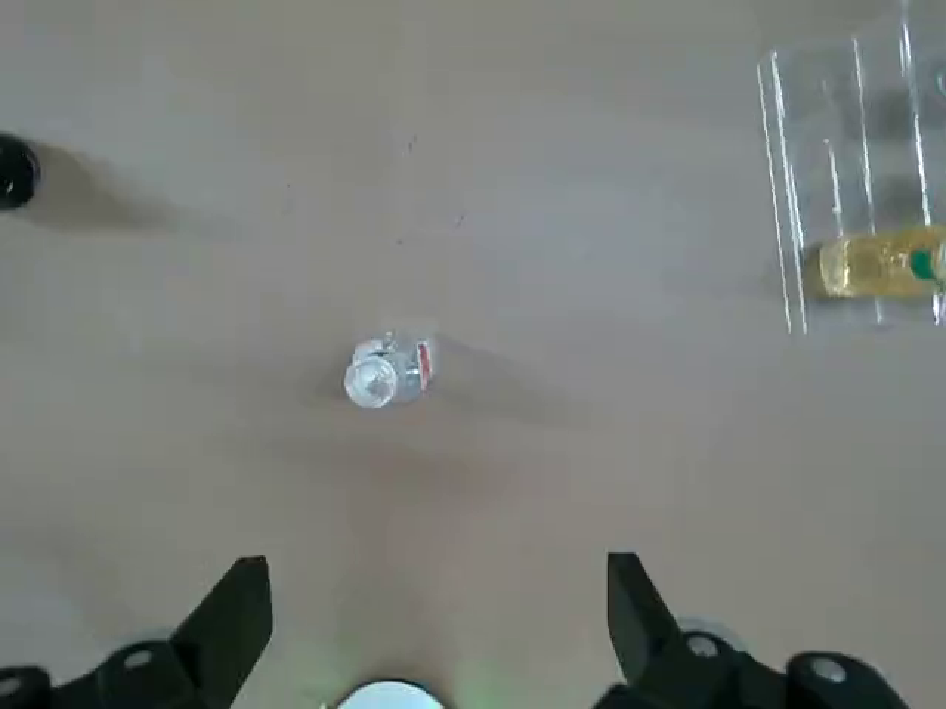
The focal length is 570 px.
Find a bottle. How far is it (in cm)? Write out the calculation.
Position in the image: (902, 265)
Edges: (875, 235), (875, 296)
Span in the image = 296 - 235 = 61 px
Real span ≈ 5.8 cm
Distance = focal length * real span / span in the image = 570 * 5.8 / 61 = 54.2 cm
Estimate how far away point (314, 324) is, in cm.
65.3
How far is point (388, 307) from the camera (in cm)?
64.5
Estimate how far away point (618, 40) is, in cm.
59.8
